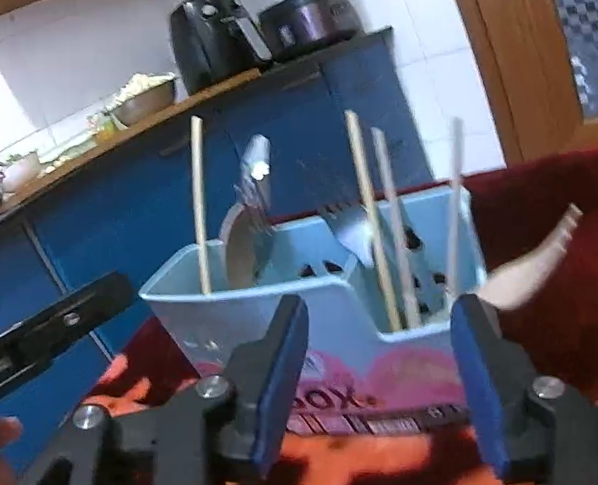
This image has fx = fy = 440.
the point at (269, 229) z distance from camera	0.251 m
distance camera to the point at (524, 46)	1.083 m
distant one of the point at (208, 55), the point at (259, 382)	The point at (208, 55)
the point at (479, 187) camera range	0.430 m
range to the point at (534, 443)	0.065 m
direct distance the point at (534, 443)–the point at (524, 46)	1.352 m
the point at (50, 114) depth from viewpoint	1.061 m
